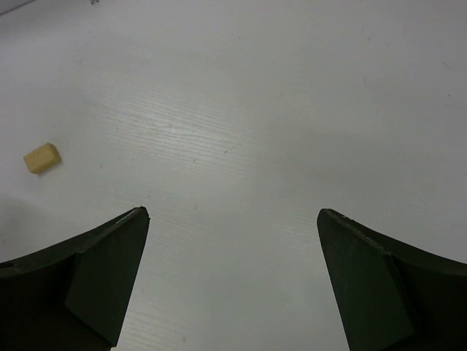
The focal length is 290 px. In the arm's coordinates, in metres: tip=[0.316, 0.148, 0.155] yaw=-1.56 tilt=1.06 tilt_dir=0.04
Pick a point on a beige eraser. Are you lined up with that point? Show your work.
Beige eraser: pixel (41, 159)
Going straight down, the gripper lands at: (242, 224)
Gap right in the image: about -0.221 m
Gap up in the image: about 0.072 m
Image right, in the arm's axes = (cos(yaw), sin(yaw)) = (cos(-1.56), sin(-1.56)) = (0.011, -1.000)
Image up, in the arm's axes = (-sin(yaw), cos(yaw)) = (1.000, 0.011)
Move = gap right * image right + gap up * image up = -0.221 * (0.011, -1.000) + 0.072 * (1.000, 0.011) = (0.070, 0.222) m
Goal = tip + move = (0.316, 0.148) + (0.070, 0.222) = (0.386, 0.370) m
Distance to move = sqrt(0.070^2 + 0.222^2) = 0.233 m
Lined up (within 0.02 m)? 0.233 >= 0.02, so no
